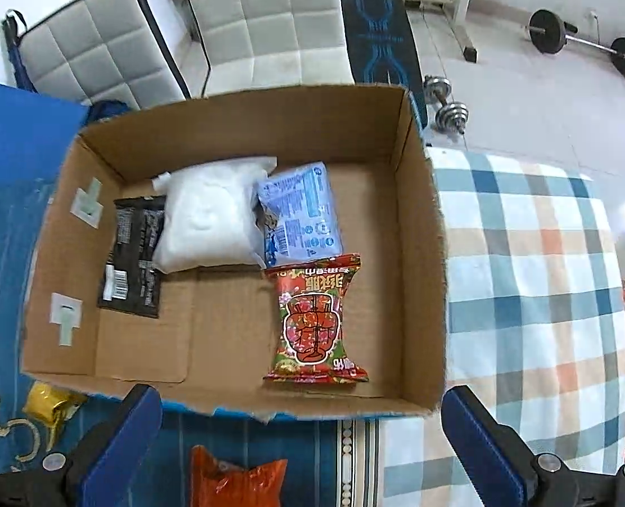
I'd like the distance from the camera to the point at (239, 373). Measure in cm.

29.6 cm

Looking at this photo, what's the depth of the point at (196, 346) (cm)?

30.7 cm

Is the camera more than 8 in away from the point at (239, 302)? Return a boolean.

true

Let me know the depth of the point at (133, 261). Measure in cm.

32.4 cm

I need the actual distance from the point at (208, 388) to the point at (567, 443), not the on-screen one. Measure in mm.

366 mm

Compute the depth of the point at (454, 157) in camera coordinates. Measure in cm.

35.9 cm

